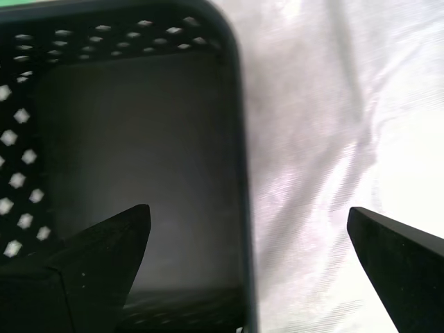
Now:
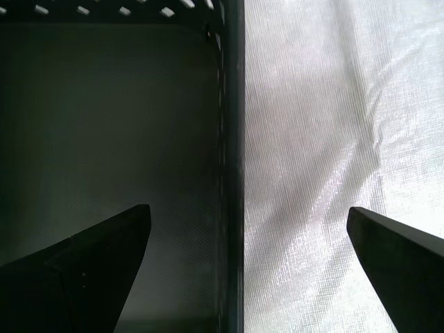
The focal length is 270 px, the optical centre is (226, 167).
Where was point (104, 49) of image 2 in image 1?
[135, 79]
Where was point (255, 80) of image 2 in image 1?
[263, 94]
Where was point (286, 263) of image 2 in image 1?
[297, 244]
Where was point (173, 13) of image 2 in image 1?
[188, 45]
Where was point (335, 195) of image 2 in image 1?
[338, 188]
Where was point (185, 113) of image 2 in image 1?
[206, 127]
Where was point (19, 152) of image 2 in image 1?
[81, 168]
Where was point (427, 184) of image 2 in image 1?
[423, 174]
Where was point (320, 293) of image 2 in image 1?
[328, 267]
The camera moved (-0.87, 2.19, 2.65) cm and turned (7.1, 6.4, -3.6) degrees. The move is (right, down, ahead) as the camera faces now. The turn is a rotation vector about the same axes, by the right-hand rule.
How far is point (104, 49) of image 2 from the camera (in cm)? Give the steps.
Match in image 1: (135, 79)
Lens distortion: small
With the camera's turn undone = (135, 79) rotated by (-7.1, -6.4, 3.6) degrees = (109, 105)
Disparity in y = 105 - 49 = 56 px
Pixels from centre = 105 - 167 = -62 px
Depth = (focal length · move down - pixels from centre · move ahead) / disparity = (270 · 2.19 - (-62) · 2.65) / 56 = (591.3 - (-164.3)) / 56 = 755.6 / 56 = 13.5 cm
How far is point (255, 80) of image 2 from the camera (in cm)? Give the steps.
Match in image 1: (263, 94)
Lens distortion: small
With the camera's turn undone = (263, 94) rotated by (-7.1, -6.4, 3.6) degrees = (235, 131)
Disparity in y = 131 - 80 = 51 px
Pixels from centre = 131 - 167 = -36 px
Depth = (focal length · move down - pixels from centre · move ahead) / disparity = (270 · 2.19 - (-36) · 2.65) / 51 = (591.3 - (-95.4)) / 51 = 686.7 / 51 = 13.5 cm
